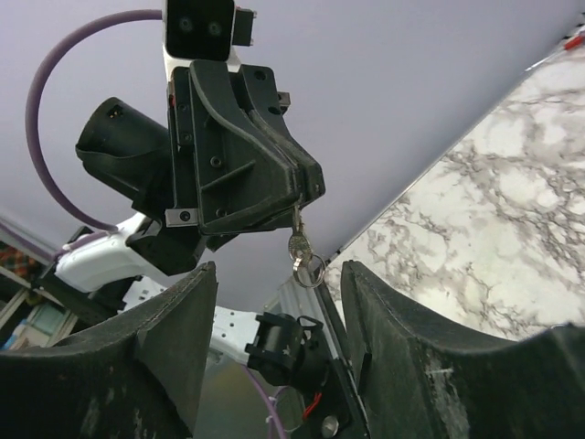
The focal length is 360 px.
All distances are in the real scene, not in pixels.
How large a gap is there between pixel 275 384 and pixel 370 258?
28.8cm

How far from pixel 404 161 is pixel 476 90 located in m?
0.20

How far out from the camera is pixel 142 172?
25.9 cm

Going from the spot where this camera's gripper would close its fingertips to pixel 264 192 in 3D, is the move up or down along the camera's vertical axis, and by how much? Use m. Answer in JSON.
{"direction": "up", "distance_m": 0.032}

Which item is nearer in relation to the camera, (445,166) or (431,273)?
(431,273)

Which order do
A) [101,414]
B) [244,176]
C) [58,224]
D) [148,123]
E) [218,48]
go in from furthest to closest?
[58,224] → [148,123] → [218,48] → [244,176] → [101,414]

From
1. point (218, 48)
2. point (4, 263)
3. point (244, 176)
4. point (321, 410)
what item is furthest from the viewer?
point (4, 263)

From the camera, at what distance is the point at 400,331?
0.245 feet

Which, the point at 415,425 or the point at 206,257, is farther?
the point at 206,257

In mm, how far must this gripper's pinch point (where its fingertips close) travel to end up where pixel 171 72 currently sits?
142

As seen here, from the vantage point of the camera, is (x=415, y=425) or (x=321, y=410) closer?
(x=415, y=425)

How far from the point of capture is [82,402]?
5.7cm

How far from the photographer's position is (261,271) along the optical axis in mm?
822

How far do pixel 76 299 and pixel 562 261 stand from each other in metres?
0.60

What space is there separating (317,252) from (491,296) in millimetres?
416

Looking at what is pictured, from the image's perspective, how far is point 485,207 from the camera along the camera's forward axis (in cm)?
54.9

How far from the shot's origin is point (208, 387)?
2.612ft

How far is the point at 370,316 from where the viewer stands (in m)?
0.10

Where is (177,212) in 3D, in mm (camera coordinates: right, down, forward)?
(-66, -5, 202)

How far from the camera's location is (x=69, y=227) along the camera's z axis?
67.8 centimetres

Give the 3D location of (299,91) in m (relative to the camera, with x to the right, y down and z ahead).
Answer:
(0.007, -0.240, 0.661)

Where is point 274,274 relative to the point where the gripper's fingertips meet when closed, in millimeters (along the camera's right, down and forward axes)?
(-42, 103, 684)

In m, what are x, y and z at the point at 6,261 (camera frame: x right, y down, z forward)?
(-1.739, 0.235, 2.132)

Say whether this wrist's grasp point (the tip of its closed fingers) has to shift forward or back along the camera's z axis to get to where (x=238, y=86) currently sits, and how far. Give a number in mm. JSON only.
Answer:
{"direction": "forward", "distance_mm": 65}

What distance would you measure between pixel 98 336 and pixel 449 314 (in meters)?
0.49

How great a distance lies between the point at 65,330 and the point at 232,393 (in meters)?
2.10

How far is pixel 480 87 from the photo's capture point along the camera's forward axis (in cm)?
71.6
